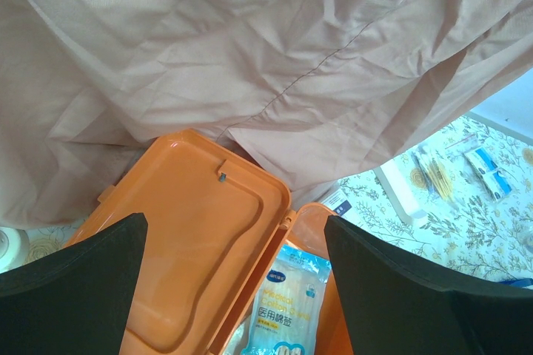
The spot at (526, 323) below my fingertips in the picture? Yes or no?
Yes

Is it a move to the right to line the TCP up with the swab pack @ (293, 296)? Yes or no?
Yes

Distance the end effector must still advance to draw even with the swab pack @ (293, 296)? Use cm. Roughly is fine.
6

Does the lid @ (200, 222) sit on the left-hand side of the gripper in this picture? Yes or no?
Yes

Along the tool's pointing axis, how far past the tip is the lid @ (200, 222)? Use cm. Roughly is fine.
9

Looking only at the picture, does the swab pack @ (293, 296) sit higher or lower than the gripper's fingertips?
Lower

